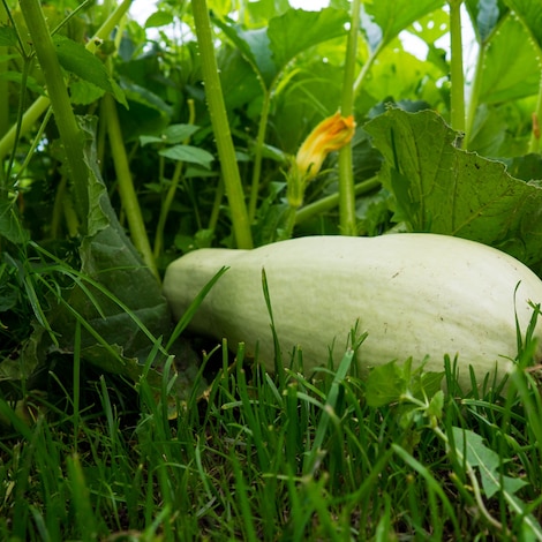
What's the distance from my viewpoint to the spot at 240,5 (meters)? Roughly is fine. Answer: 1.26 meters
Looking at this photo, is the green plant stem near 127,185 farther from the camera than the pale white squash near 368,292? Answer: yes
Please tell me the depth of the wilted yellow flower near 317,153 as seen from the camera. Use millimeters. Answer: 942 millimeters
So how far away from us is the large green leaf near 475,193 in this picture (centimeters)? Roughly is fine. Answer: 83 centimeters
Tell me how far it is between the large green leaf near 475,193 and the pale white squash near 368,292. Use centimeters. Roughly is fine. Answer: 12 centimeters
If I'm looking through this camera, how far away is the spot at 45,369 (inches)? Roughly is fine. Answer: 32 inches
